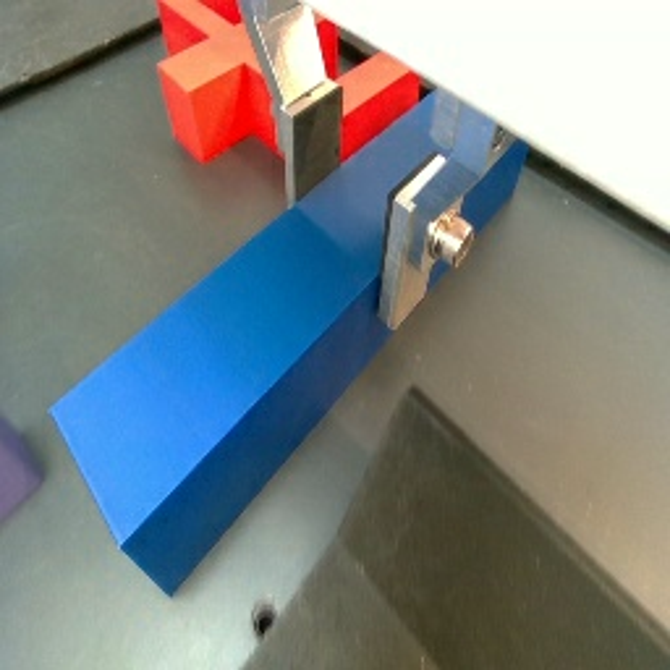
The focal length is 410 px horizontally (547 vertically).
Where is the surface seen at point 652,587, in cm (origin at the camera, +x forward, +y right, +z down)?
(11.8, 9.5, 5.4)

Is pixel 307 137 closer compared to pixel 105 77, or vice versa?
pixel 307 137

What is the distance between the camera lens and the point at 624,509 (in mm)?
129

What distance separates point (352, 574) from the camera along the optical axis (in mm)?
113

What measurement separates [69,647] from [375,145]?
175 mm

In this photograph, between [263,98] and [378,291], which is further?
[263,98]

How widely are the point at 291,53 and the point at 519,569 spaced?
0.138 meters

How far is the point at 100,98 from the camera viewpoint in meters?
0.249

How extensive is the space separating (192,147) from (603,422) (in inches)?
8.25

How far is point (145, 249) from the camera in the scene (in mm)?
185

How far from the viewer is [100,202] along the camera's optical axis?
0.202 metres

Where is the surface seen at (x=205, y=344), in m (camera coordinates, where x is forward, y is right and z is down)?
(0.131, -0.039, 0.001)

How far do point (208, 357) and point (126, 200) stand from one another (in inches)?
4.39

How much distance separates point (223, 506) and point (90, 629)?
0.043 metres

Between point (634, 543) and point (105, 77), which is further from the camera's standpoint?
point (105, 77)

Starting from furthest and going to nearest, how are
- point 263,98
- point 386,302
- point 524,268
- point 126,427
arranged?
1. point 263,98
2. point 524,268
3. point 386,302
4. point 126,427

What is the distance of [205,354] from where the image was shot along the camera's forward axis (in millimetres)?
129

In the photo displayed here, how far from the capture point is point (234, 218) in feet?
0.641

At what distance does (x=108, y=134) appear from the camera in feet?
0.753

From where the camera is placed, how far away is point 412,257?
135mm

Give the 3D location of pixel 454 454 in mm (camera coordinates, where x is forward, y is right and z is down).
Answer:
(99, 31, 21)

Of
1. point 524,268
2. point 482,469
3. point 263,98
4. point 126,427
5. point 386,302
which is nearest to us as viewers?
point 482,469

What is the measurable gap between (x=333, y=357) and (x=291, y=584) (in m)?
0.059
